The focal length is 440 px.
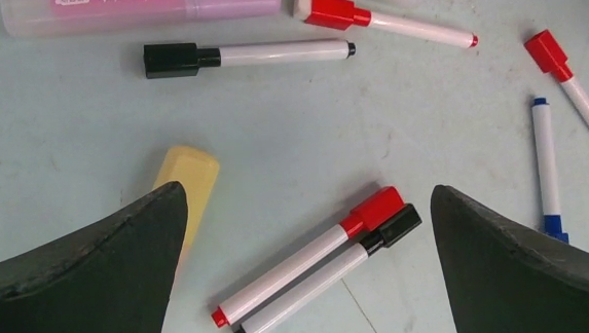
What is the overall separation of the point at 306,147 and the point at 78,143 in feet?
0.340

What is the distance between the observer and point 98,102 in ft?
0.645

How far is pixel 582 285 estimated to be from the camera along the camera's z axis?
0.068 meters

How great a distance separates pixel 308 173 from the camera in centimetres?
22.2

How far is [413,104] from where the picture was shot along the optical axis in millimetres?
243

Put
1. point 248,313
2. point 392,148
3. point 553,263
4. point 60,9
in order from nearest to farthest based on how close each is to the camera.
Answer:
point 553,263 < point 60,9 < point 248,313 < point 392,148

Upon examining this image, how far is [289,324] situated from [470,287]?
11.7cm

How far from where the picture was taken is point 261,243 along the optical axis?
0.693 ft

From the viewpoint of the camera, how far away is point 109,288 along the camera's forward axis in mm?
98

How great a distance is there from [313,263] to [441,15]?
0.163 meters

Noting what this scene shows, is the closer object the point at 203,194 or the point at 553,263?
the point at 553,263

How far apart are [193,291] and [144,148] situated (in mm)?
67

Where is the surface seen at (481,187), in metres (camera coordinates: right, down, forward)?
(0.108, 0.012, 0.251)

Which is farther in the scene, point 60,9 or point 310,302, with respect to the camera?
point 310,302

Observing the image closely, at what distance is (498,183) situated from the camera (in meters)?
0.255

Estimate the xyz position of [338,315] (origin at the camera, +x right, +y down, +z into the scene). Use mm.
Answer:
(22, 72, 219)

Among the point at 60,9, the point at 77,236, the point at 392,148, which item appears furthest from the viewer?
the point at 392,148

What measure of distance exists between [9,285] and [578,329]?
0.296 feet

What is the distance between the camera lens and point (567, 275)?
0.074 metres

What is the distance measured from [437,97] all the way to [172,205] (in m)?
0.170

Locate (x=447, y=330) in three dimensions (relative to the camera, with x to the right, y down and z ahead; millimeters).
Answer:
(82, 87, 236)

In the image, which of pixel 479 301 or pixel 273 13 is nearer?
pixel 479 301

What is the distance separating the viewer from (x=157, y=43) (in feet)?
0.677
